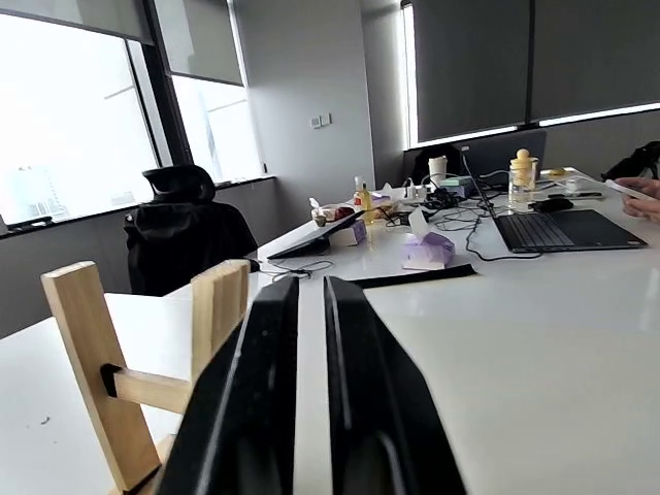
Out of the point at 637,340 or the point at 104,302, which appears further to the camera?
the point at 637,340

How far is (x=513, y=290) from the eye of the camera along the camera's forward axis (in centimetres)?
56.0

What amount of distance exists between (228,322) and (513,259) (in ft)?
2.262

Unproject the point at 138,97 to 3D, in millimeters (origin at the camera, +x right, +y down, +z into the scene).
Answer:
(-1094, -1025, 1897)

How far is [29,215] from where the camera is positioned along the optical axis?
1.402 meters

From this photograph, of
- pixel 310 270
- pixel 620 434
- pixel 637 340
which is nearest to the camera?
pixel 620 434

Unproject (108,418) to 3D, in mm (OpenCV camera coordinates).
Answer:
(-186, 134, 277)

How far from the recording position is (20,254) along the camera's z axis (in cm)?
125.0

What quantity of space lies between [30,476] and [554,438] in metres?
0.551

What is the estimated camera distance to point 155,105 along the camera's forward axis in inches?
75.67

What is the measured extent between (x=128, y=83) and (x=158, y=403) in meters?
2.223

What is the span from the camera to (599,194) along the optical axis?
3.394ft

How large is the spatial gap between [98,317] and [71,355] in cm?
3.6

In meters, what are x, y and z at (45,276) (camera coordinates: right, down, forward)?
(-0.221, 0.008, 0.252)

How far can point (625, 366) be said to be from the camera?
0.355 meters

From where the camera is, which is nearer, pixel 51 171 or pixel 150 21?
pixel 51 171

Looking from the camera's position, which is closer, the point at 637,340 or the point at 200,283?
the point at 200,283

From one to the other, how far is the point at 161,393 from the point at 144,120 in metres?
2.172

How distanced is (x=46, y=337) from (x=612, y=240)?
1257mm

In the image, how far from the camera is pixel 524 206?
107.4 cm

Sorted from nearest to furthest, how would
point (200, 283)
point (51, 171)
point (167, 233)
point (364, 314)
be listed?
point (364, 314), point (200, 283), point (167, 233), point (51, 171)

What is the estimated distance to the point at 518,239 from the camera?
76.5 cm

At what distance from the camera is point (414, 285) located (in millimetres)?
649
